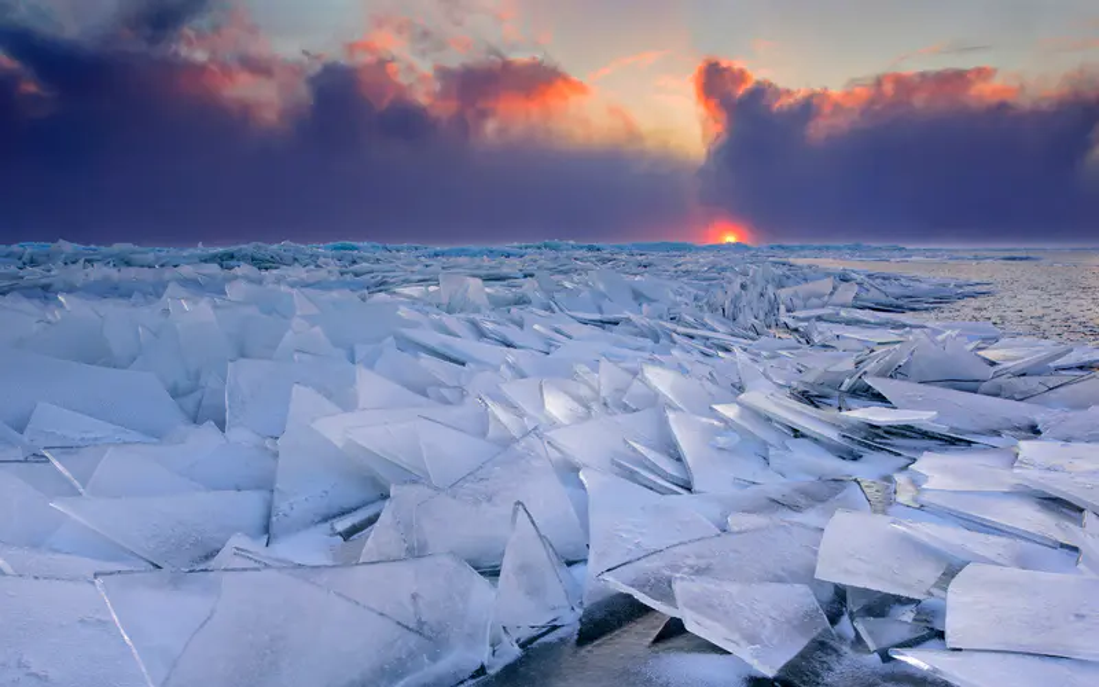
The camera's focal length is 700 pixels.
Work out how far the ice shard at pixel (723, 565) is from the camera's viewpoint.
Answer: 158.3 centimetres.
